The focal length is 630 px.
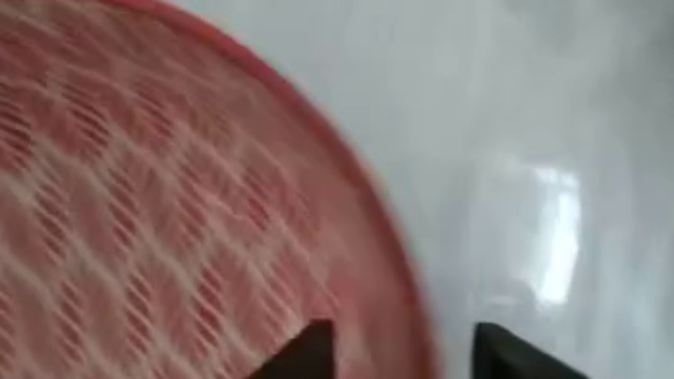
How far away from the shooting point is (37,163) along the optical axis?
0.219 metres

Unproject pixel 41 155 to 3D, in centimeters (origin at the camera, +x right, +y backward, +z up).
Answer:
(-10.3, -21.8, 1.2)

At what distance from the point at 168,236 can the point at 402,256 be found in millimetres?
82

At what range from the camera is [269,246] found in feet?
0.709

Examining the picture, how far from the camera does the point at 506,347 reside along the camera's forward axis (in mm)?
92

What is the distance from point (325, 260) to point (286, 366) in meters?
0.131

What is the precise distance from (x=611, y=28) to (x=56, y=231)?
0.207 m

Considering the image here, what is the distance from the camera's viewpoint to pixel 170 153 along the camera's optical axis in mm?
219

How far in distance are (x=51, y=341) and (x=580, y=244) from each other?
0.616 ft

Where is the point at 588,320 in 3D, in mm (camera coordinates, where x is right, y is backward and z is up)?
(87, -213, -45)

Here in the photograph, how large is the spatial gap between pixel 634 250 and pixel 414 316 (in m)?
0.080

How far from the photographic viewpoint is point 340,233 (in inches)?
8.48

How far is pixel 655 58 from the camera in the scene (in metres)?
0.221

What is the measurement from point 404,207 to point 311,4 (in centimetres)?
7.9

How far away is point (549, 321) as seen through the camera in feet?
0.699

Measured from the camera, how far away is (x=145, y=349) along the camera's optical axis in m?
0.214

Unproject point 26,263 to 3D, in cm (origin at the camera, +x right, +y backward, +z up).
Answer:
(-10.9, -21.8, -2.6)

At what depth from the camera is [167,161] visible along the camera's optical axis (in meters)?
0.220
